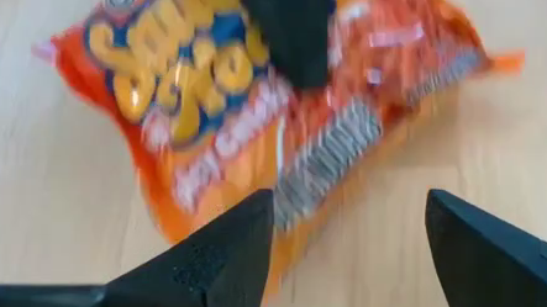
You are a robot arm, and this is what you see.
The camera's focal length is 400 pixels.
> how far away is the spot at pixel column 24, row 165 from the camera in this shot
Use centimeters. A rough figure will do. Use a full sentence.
The range from the camera to the spot at pixel column 24, row 165 is 20 cm.
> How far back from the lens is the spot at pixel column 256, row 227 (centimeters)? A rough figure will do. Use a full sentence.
Along the camera's viewing axis, the spot at pixel column 256, row 227 is 9 cm out.
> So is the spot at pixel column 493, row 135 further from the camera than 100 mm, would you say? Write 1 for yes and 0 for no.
1
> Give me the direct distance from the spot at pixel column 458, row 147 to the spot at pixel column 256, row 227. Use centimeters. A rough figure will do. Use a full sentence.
The distance from the spot at pixel column 458, row 147 to the spot at pixel column 256, row 227 is 11 cm.
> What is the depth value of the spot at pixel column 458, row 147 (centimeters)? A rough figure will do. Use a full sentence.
The range from the camera to the spot at pixel column 458, row 147 is 16 cm.
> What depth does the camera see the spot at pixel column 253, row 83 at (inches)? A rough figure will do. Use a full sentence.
The camera sees the spot at pixel column 253, row 83 at a depth of 5 in.
